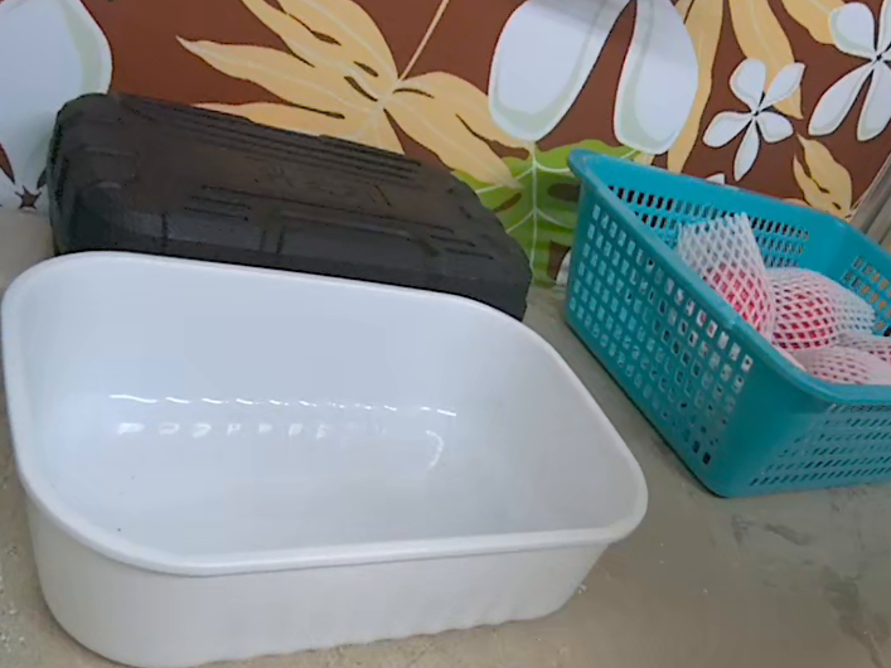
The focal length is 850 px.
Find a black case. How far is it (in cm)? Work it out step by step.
Location: (173, 180)
Endpoints: (49, 167), (508, 233)
Apparent span = sqrt((508 - 49)^2 + (233 - 167)^2) = 464 px
Real span: about 23.9 cm
Distance = focal length * real span / apparent span = 850 * 23.9 / 464 = 43.8 cm
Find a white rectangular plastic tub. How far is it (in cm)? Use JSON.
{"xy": [308, 459], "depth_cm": 39.4}
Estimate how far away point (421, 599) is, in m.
0.32
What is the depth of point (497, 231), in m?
0.51
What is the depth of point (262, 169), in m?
0.45
